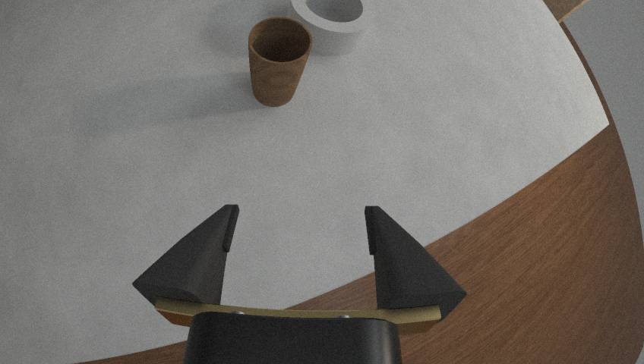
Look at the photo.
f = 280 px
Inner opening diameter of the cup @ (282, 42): 54 millimetres
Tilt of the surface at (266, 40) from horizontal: 88°
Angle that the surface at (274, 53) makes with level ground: 87°
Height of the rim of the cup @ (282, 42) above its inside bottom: 86 millimetres
